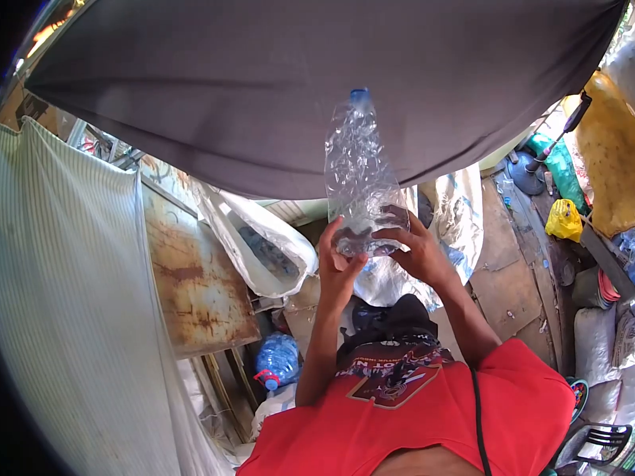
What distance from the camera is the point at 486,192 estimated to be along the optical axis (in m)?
1.431

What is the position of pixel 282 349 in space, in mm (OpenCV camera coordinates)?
(-216, 626, 1268)

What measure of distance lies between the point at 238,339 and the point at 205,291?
10.91 inches

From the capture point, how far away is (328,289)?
0.385 m

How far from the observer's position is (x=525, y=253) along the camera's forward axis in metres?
1.252

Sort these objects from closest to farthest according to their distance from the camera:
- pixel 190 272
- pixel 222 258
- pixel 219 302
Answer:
pixel 190 272, pixel 219 302, pixel 222 258

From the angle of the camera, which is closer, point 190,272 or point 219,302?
point 190,272

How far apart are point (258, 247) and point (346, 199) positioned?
1.036 meters

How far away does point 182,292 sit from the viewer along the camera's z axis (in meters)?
0.827

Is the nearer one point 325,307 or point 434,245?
point 434,245

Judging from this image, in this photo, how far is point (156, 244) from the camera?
0.733 m

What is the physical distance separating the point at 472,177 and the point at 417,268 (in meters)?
0.809

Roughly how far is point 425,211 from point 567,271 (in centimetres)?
126.7

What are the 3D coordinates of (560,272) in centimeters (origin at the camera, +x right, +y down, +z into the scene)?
(172.2, 29.9, 108.7)

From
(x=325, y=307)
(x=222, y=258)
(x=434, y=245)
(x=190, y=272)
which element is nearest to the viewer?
(x=434, y=245)

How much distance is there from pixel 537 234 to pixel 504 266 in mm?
458

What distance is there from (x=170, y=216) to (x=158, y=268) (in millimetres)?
252

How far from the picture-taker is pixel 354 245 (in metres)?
0.387

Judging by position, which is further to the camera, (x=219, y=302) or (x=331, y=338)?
(x=219, y=302)

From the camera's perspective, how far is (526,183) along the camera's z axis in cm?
132.5

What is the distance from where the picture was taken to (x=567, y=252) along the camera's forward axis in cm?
114.2

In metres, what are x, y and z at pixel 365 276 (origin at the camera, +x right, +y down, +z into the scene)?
(0.238, 0.197, 1.208)

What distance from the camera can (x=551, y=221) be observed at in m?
1.170
